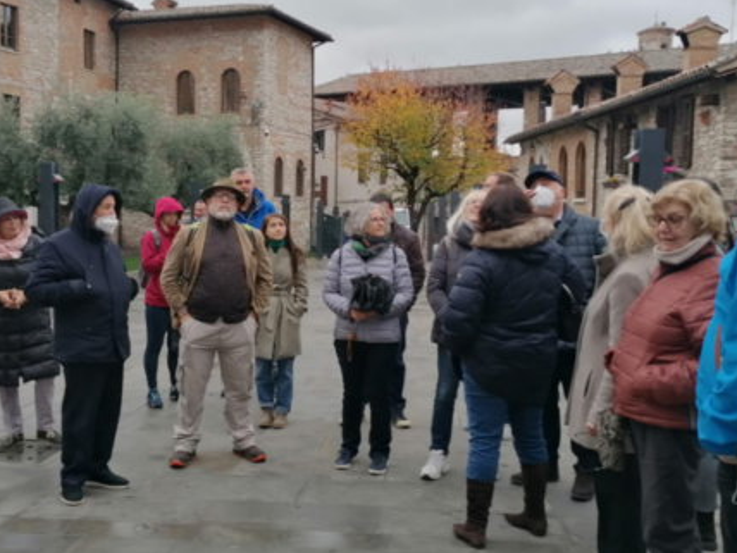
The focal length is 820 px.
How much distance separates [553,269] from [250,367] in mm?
2220

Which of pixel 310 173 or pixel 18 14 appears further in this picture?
pixel 310 173

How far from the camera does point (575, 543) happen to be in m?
4.22

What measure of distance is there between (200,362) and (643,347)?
305 cm

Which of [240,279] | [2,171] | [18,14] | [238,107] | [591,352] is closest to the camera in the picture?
[591,352]

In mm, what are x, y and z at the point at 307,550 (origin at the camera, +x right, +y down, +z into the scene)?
(-302, 1336, 4019)

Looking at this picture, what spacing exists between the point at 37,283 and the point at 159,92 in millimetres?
31961

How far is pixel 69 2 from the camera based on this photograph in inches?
1237

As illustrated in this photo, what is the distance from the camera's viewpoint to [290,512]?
14.9 ft

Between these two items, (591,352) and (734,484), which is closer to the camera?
(734,484)

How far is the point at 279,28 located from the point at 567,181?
543 inches

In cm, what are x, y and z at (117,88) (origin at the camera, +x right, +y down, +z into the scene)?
(-1092, -818, 3487)

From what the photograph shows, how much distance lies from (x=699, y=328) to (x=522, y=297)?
118 cm

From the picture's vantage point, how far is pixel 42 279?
4.56 metres

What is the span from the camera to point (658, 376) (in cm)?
303

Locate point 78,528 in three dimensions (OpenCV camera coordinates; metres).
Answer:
(-1.51, 1.31, 4.22)

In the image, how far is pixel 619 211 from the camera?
3.64 m

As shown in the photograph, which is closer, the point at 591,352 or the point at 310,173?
the point at 591,352

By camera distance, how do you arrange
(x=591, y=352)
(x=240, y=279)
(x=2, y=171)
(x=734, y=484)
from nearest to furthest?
(x=734, y=484) < (x=591, y=352) < (x=240, y=279) < (x=2, y=171)

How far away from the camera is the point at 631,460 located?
350 cm

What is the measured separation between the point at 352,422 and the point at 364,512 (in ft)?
2.96

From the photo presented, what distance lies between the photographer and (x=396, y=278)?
5417mm

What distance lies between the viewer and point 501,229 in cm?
405
